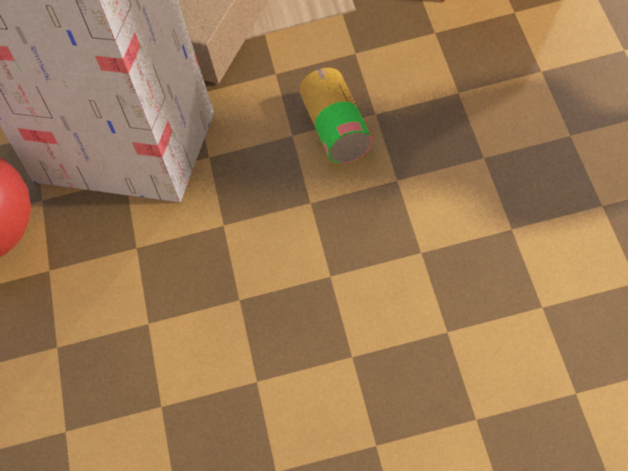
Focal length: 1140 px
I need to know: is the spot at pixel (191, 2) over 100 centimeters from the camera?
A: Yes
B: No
B
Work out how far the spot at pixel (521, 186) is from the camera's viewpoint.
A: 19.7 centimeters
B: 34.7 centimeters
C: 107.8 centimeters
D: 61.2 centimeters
D
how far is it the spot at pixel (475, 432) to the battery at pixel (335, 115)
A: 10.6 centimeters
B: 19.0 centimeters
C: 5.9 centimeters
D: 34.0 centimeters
B
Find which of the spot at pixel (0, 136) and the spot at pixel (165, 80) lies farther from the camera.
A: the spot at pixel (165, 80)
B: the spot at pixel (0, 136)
B
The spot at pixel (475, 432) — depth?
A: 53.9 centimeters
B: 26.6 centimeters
A
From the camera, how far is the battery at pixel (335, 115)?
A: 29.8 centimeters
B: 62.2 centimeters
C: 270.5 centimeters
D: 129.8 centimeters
B
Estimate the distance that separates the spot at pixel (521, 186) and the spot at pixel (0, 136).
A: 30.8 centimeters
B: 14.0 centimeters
A
